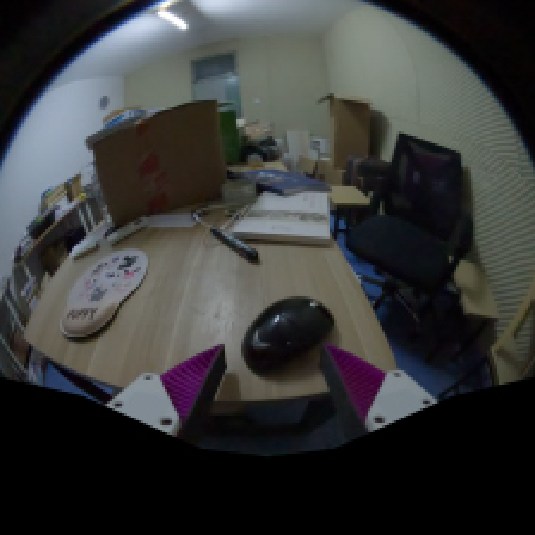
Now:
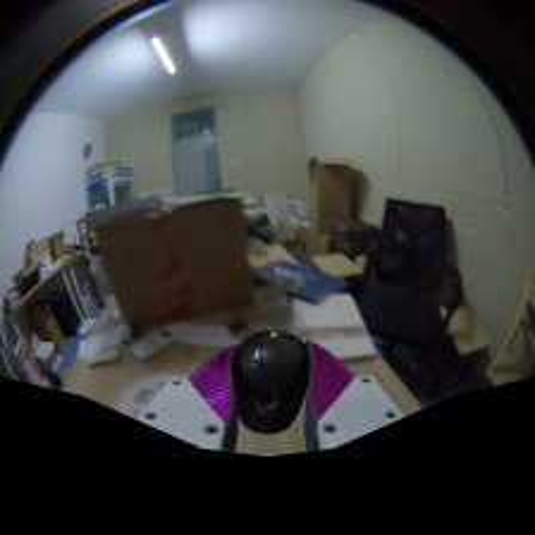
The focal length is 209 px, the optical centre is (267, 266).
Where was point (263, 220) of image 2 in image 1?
[269, 142]
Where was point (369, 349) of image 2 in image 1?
[322, 235]
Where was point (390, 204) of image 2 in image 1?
[402, 138]
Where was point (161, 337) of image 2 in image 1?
[133, 225]
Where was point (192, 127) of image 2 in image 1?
[212, 70]
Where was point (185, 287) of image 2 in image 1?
[161, 180]
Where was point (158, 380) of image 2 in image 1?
[117, 255]
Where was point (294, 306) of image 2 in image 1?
[261, 197]
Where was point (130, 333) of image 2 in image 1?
[112, 228]
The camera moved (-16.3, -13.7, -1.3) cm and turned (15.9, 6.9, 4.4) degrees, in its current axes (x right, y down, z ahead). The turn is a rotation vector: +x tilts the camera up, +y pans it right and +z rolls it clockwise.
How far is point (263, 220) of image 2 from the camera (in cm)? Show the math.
In image 1: (269, 142)
Lens distortion: too large to triangulate
Estimated depth ~ 130.0 cm
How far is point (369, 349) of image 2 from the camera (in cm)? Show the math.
In image 1: (322, 235)
Lens distortion: too large to triangulate
Estimated depth ~ 37.8 cm
